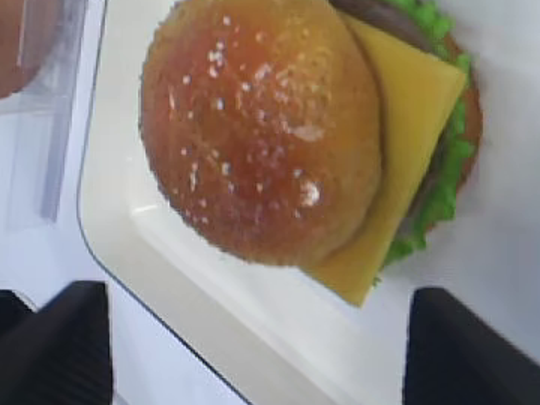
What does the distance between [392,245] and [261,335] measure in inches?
4.27

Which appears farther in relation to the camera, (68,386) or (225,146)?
(225,146)

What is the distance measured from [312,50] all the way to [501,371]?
0.120 metres

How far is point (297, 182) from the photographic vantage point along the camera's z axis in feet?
0.653

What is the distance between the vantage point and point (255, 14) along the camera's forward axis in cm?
19.7

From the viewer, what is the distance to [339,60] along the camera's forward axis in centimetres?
19.4

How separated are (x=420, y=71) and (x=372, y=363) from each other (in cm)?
13.6

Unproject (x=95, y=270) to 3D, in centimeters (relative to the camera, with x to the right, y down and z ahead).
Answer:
(-10.0, 3.9, 42.2)

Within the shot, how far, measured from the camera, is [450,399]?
9.9 centimetres

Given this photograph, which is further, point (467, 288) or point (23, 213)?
point (23, 213)

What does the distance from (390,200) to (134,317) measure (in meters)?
0.225

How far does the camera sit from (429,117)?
0.646 ft

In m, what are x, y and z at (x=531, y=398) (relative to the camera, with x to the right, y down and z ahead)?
(0.030, 0.022, 0.084)

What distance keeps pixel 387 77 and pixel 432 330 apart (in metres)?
0.110

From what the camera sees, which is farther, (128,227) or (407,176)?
(128,227)

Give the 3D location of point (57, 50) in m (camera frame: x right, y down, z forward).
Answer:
(-0.112, -0.080, 0.384)

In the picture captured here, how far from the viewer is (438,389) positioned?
0.340ft

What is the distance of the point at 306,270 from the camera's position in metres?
0.236

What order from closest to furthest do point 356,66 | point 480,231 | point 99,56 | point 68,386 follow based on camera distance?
point 68,386 → point 356,66 → point 480,231 → point 99,56

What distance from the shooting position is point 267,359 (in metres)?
0.321

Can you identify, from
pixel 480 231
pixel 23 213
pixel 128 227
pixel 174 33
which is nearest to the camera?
pixel 174 33

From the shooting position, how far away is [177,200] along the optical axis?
23.0 cm

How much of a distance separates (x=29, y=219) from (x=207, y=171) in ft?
0.833
